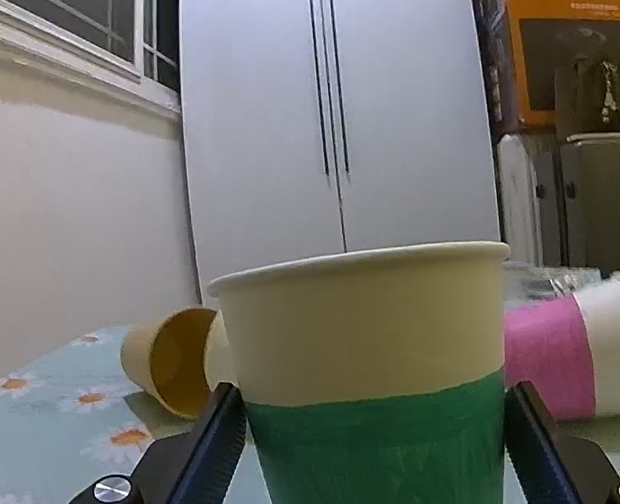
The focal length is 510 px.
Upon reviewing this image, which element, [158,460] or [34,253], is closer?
[158,460]

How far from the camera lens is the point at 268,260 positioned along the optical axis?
165.9 centimetres

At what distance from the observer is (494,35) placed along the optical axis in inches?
54.54

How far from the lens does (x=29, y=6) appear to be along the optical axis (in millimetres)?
909

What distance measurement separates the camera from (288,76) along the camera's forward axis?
5.211ft

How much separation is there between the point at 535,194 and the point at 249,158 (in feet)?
2.942

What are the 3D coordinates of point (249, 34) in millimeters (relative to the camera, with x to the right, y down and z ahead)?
(-218, -725, 1591)

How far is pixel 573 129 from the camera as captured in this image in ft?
3.637

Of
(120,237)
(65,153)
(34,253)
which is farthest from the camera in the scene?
(120,237)

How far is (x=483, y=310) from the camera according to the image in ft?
0.310

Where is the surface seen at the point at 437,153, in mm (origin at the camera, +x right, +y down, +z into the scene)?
(399, -315, 1549)

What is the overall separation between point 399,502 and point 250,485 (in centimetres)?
14.7

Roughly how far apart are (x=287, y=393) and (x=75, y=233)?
1094mm

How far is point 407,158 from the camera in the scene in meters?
1.564

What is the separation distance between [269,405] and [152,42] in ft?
5.531

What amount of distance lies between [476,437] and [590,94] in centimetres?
123.9

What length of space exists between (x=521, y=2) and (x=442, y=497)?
56.75 inches

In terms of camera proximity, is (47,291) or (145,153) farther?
(145,153)

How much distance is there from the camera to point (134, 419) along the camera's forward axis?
0.306 m

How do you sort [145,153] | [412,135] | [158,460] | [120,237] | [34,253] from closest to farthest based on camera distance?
[158,460], [34,253], [120,237], [145,153], [412,135]

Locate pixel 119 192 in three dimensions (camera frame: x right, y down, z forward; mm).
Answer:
(-507, -157, 1271)

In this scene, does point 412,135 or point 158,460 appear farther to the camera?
point 412,135

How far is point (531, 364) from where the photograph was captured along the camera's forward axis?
211 mm
